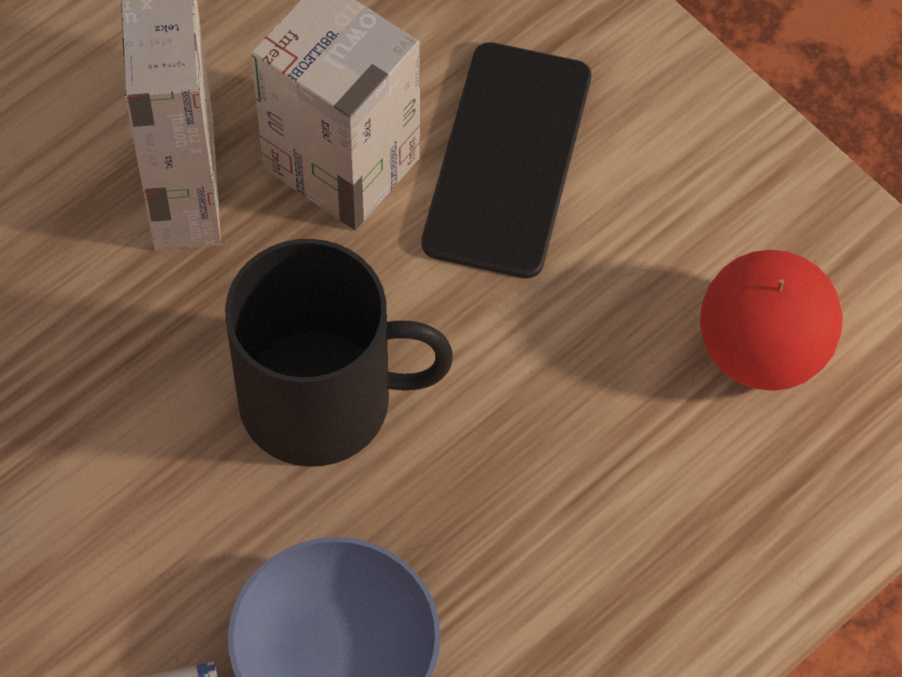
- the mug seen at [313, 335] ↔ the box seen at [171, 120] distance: 17 centimeters.
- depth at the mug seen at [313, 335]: 151 centimeters.
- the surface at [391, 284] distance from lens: 153 centimeters.
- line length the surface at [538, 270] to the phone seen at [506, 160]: 8 centimeters.
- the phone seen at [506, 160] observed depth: 156 centimeters.
